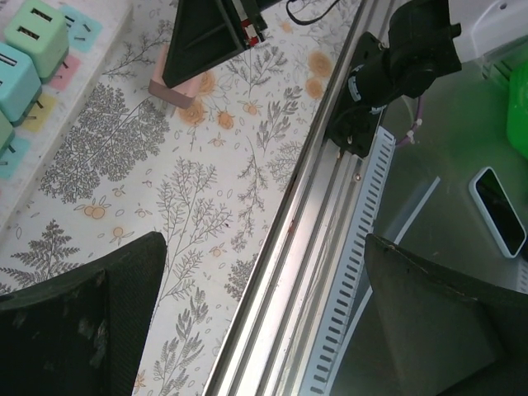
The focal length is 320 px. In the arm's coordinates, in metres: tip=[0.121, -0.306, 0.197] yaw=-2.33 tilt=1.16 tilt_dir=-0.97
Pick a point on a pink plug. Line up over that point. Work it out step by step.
Pink plug: at (169, 87)
Going straight down, the gripper lands at: (181, 259)
Error right in the image ≈ -0.031 m
Error up in the image ≈ 0.150 m
Image right, in the arm's axes = (cos(yaw), sin(yaw)) = (cos(-2.33), sin(-2.33)) = (-0.688, -0.725)
Image up, in the arm's axes = (-sin(yaw), cos(yaw)) = (0.725, -0.688)
Move = error right × image right + error up × image up = -0.031 × (-0.688, -0.725) + 0.150 × (0.725, -0.688) = (0.130, -0.081) m
Target = tip + move = (0.121, -0.306) + (0.130, -0.081) = (0.251, -0.387) m
Length of the move = √(0.130² + (-0.081)²) = 0.153 m
Lined up already (within 0.02 m)? 0.153 ≥ 0.02, so no
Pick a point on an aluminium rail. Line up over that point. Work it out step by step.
Aluminium rail: at (313, 214)
Going straight down, the gripper lands at: (181, 259)
Error right in the image ≈ 0.158 m
Error up in the image ≈ 0.057 m
Image right, in the arm's axes = (cos(yaw), sin(yaw)) = (cos(-2.33), sin(-2.33)) = (-0.688, -0.725)
Image up, in the arm's axes = (-sin(yaw), cos(yaw)) = (0.725, -0.688)
Move = error right × image right + error up × image up = 0.158 × (-0.688, -0.725) + 0.057 × (0.725, -0.688) = (-0.067, -0.154) m
Target = tip + move = (0.121, -0.306) + (-0.067, -0.154) = (0.054, -0.460) m
Length of the move = √((-0.067)² + (-0.154)²) = 0.168 m
Lined up already (within 0.02 m)? 0.168 ≥ 0.02, so no
